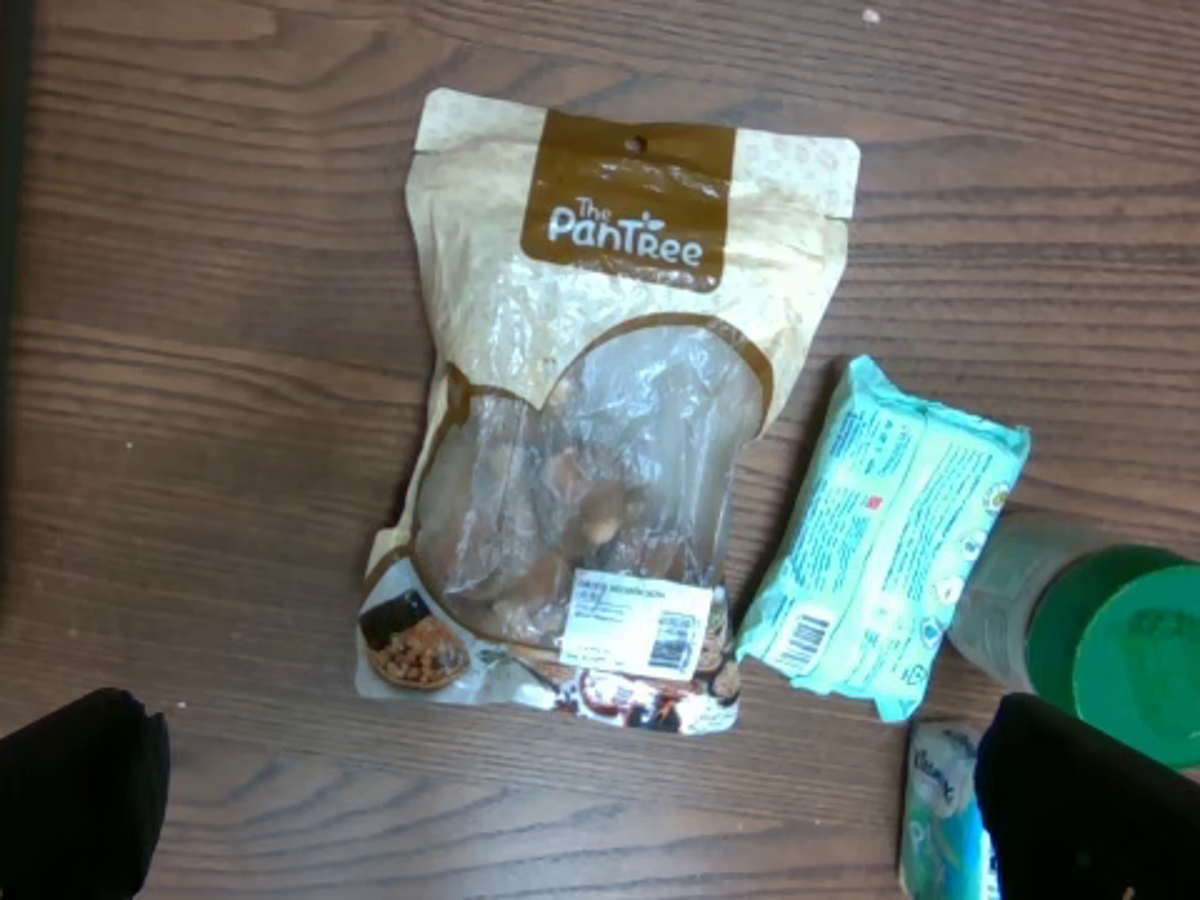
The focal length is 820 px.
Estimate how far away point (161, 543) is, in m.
0.31
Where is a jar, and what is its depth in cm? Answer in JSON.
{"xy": [1106, 626], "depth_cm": 24.3}
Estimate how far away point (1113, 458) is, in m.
0.32
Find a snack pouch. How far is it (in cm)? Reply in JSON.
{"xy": [633, 246], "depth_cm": 27.8}
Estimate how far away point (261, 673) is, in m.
0.32
